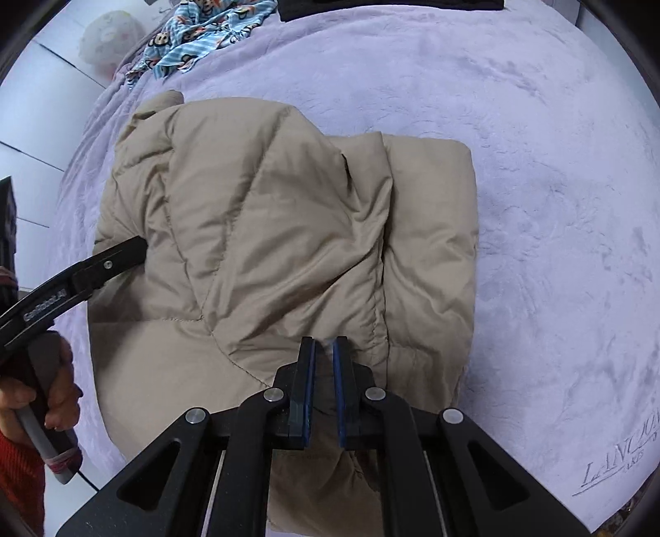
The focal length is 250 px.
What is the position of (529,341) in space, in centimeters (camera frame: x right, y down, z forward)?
(15.7, 4.5, 14.2)

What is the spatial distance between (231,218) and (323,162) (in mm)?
52

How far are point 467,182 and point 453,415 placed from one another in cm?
11.3

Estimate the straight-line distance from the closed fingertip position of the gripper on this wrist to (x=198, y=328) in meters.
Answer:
0.075

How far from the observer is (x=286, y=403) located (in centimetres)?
7.4

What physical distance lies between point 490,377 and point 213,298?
0.192 m

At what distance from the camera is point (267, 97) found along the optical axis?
25.3 cm

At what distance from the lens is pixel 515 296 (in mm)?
151

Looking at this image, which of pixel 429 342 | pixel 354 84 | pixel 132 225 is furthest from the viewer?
pixel 354 84

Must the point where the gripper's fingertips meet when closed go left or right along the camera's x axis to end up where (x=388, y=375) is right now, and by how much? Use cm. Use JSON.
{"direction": "right", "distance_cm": 3.2}

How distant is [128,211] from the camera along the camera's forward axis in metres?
0.141

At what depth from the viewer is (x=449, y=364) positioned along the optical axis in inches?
4.08

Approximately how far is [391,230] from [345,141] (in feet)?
0.179

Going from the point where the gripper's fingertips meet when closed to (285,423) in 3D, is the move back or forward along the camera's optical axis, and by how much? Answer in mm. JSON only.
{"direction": "back", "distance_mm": 60}

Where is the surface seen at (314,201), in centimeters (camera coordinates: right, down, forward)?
(-0.4, -3.8, 11.7)

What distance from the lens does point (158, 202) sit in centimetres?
13.6

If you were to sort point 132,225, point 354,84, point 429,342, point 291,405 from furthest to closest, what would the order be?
point 354,84 > point 132,225 > point 429,342 > point 291,405

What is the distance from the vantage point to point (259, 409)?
0.228 ft

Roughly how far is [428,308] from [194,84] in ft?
1.622

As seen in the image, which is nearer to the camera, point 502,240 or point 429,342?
point 429,342

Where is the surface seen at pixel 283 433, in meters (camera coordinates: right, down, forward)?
(-0.012, 0.045, 0.065)

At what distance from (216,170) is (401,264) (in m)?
0.106

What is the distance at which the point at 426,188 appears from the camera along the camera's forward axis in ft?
0.381

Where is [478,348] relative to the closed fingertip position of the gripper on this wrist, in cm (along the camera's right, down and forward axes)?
(11.3, 1.2, 2.8)

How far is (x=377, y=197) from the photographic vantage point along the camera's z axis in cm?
11.9

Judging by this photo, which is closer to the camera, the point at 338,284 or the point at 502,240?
the point at 338,284

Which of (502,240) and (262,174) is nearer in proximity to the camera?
(262,174)
